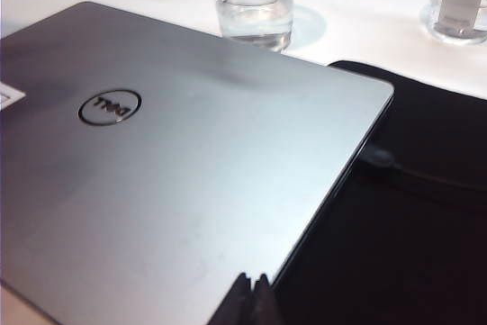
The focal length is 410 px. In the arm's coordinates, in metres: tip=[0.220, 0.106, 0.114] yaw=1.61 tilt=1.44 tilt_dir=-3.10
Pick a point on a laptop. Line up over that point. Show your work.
Laptop: pixel (175, 156)
Where the gripper would land: below the picture
Error right in the picture: about -0.061 m
Error up in the picture: about 0.123 m
Picture right, in the arm's axes = (cos(yaw), sin(yaw)) = (cos(1.61), sin(1.61)) = (-0.039, 0.999)
Picture up, in the arm's axes = (-sin(yaw), cos(yaw)) = (-0.999, -0.039)
Move = error right * picture right + error up * picture up = -0.061 * (-0.039, 0.999) + 0.123 * (-0.999, -0.039) = (-0.120, -0.066) m
Goal = tip + move = (0.220, 0.106) + (-0.120, -0.066) = (0.100, 0.040) m
Distance to move = sqrt((-0.120)^2 + (-0.066)^2) = 0.137 m
Lined up already (within 0.02 m)? 0.137 >= 0.02, so no
